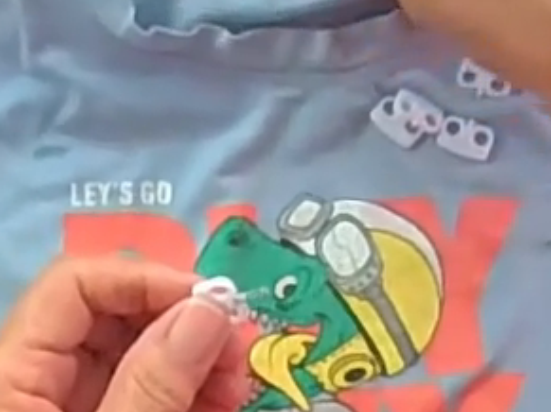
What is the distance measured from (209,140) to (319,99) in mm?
40

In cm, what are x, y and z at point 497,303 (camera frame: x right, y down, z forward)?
(7.5, 3.3, 37.1)

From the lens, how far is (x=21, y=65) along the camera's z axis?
37.8cm

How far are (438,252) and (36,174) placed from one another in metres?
0.141

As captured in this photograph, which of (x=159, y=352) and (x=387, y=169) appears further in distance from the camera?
(x=387, y=169)

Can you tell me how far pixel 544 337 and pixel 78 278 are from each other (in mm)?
164

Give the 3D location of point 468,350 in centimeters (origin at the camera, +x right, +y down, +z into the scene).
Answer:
(6.4, 4.8, 36.4)

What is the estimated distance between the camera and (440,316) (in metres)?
0.369

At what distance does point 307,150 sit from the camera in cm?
38.0

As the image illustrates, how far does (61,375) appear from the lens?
0.995 ft

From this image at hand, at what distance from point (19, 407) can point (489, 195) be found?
0.180 m

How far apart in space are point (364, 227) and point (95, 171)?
95 mm

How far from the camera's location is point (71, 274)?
29.8 centimetres

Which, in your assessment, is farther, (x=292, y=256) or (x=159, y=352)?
(x=292, y=256)

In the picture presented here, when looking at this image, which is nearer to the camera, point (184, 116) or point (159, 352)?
point (159, 352)

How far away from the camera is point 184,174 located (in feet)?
1.245

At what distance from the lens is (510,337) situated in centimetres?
36.8

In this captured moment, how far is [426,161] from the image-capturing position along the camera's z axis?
1.262 ft

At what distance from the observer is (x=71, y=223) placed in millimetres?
369

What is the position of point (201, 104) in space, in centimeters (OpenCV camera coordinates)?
(-2.6, -3.5, 37.6)

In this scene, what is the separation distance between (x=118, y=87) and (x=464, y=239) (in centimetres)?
12.9
